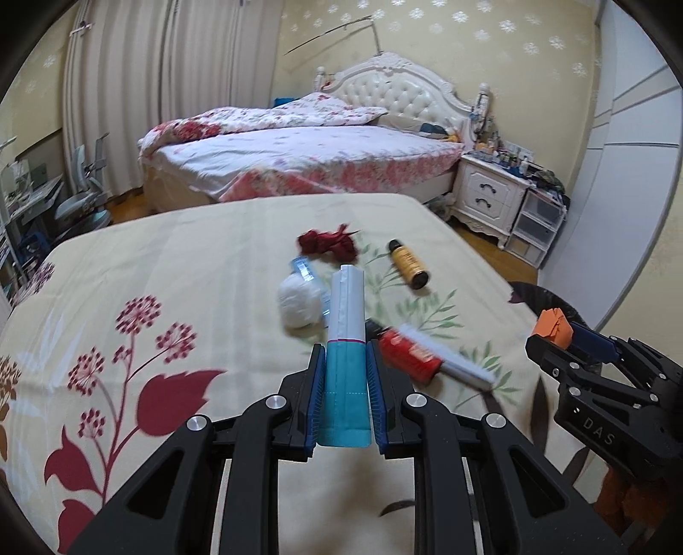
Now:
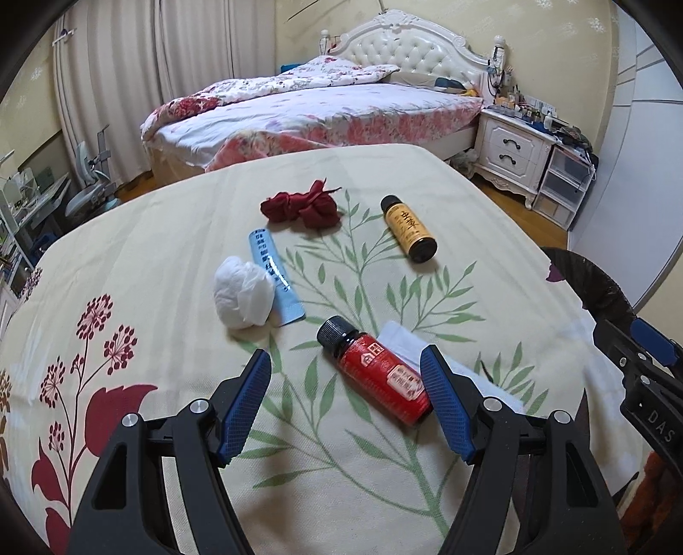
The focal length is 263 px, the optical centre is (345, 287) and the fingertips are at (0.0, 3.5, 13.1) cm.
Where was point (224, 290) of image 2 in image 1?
[293, 297]
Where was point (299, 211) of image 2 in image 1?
[329, 247]
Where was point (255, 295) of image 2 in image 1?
[315, 302]
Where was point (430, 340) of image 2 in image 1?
[430, 337]
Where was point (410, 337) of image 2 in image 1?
[417, 333]
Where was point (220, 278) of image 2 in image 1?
[289, 288]
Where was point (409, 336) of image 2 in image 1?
[416, 332]
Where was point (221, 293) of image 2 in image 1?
[290, 299]
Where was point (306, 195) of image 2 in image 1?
[335, 235]
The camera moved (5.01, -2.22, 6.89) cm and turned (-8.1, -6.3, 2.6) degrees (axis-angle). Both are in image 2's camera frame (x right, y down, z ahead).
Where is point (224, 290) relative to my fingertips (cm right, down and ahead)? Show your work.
In image 1: (293, 297)
Lens distortion: too large to triangulate
Depth: about 13.9 cm
Right of the camera: about -6.9 cm
Down from the camera: about 0.2 cm
From the fingertips = (right, down, depth) - fingertips = (-6.9, 0.2, 13.9) - (0.0, 3.5, 13.1) = (-6.9, -3.3, 0.8) cm
If I closed now, would that point be between the fingertips? no
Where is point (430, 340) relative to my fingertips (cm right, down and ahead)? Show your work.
In image 1: (430, 337)
Lens distortion: small
Corrected for the turn = (430, 337) rotated by (8.1, 6.3, -2.6) degrees = (463, 296)
Disparity in y = 296 - 340 = -44 px
Pixels from centre = 296 - 287 = 9 px
Depth = (focal length * move down - pixels from centre * move ahead) / disparity = (263 * (-2.22) - 9 * 6.89) / (-44) = (-583.86 - 62.01) / (-44) = -645.87 / (-44) = 14.7 cm
Right of the camera: about 5.0 cm
Down from the camera: about 3.2 cm
From the fingertips = (right, down, depth) - fingertips = (5.0, 3.2, 14.7) - (0.0, 3.5, 13.1) = (5.0, -0.3, 1.6) cm
If I closed now, would that point be between the fingertips? no
